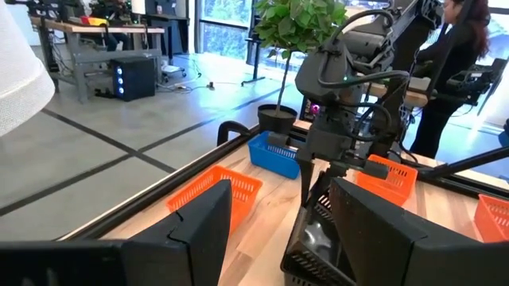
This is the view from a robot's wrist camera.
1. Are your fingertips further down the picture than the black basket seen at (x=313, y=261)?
no
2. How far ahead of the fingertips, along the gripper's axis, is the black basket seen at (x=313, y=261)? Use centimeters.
15.6 centimeters
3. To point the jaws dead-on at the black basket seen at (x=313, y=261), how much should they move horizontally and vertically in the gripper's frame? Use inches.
right by 2.4 inches; down by 7.5 inches
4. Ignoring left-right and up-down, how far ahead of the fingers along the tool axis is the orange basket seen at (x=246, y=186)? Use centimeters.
36.2 centimeters
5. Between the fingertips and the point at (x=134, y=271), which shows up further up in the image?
the fingertips
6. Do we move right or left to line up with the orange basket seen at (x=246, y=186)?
left
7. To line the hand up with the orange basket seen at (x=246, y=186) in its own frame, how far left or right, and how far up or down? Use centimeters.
left by 3.2 centimeters; down by 19.8 centimeters
